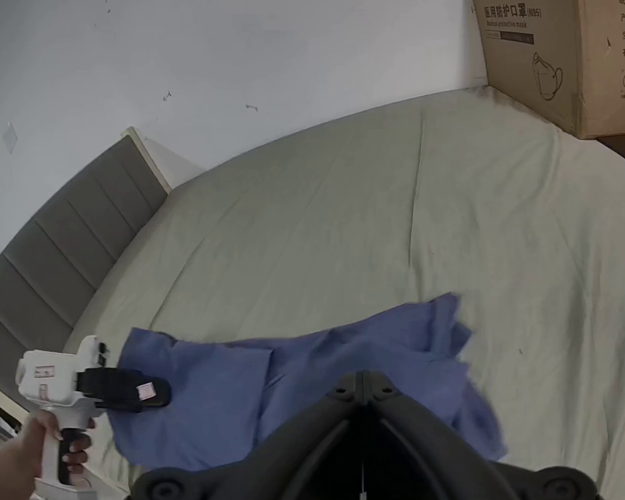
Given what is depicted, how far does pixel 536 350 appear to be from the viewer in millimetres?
207

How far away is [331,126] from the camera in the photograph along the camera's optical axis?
968 mm

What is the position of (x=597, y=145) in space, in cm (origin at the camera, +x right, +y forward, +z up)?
(58.6, 36.5, 23.3)

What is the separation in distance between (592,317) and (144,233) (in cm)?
124.4

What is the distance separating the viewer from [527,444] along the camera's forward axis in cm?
15.3

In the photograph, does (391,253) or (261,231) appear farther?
(261,231)

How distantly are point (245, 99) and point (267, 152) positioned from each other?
265mm

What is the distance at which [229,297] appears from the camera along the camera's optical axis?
1.531ft

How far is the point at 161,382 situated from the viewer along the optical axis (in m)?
0.34

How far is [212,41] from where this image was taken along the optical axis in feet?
2.90

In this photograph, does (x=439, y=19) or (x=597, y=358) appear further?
(x=439, y=19)

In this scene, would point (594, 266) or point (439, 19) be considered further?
point (439, 19)

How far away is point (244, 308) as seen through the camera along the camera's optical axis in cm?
42.8

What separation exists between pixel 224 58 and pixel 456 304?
1.15m

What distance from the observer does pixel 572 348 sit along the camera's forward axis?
0.19 m

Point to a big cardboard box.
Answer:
[584,32]

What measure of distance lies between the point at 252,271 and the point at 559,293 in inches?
17.83

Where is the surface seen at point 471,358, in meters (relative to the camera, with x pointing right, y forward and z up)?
(0.152, 0.236, -0.107)
